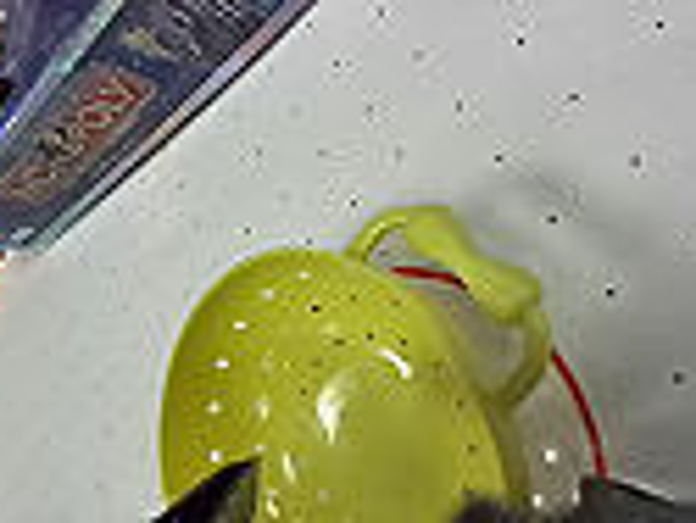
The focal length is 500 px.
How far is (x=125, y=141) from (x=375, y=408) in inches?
7.24

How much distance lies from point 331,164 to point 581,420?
4.78 inches

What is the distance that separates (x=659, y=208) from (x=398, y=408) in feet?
0.319

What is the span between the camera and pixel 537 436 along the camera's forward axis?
0.144 m

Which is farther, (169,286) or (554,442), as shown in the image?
(169,286)

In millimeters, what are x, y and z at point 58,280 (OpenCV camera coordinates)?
(-189, 13, 325)

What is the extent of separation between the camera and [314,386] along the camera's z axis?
0.602 ft

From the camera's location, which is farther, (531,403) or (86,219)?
(86,219)

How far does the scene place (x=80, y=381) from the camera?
300 millimetres

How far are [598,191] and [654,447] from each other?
0.067 m

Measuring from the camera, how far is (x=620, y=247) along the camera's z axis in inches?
5.29

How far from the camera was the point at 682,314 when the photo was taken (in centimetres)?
12.5

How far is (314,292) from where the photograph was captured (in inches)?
6.42

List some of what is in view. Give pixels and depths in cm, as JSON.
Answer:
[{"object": "looped handle", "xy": [487, 280], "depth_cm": 10.4}, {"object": "yellow bowl", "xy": [342, 408], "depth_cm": 18.1}]

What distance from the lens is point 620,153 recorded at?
0.136m

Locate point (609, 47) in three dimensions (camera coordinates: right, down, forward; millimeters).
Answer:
(72, -59, 139)

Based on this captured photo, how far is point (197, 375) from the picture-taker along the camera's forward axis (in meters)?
0.176

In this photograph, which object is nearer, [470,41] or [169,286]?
[470,41]
